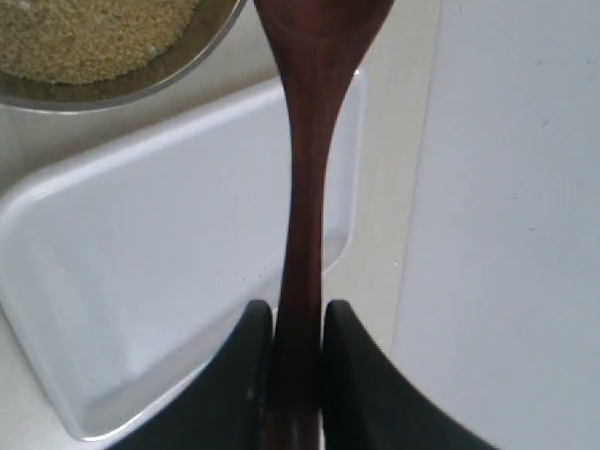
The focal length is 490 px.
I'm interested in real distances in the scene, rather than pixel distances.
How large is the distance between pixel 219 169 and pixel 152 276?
7.5cm

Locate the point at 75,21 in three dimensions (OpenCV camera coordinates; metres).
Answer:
(-0.071, -0.065, 0.154)

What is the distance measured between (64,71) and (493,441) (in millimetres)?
659

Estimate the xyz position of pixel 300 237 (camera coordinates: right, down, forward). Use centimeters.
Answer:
(0.0, 0.3, 11.0)

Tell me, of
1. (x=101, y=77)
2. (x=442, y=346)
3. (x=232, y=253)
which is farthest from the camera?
(x=442, y=346)

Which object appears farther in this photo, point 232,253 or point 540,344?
point 540,344

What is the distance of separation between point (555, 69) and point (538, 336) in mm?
270

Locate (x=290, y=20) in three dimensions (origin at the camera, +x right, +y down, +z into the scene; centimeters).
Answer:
(-0.2, -4.9, 11.5)

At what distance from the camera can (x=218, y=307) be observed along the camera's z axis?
35.9 centimetres

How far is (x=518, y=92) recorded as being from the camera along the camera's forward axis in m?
0.398

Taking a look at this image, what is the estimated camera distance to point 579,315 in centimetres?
45.4

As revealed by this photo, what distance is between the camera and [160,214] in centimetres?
27.8

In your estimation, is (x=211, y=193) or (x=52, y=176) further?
(x=211, y=193)

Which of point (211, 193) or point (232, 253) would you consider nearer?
point (211, 193)

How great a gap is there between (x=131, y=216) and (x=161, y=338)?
102mm

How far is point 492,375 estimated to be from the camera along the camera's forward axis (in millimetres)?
579

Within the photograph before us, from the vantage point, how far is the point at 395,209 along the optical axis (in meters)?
0.515

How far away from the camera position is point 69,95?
5.99 inches

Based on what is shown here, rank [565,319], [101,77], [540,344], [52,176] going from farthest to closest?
[540,344] → [565,319] → [52,176] → [101,77]

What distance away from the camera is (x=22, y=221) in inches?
8.67

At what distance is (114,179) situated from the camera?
24.6 cm

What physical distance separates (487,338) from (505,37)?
32.9 cm

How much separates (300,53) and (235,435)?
8.5 centimetres
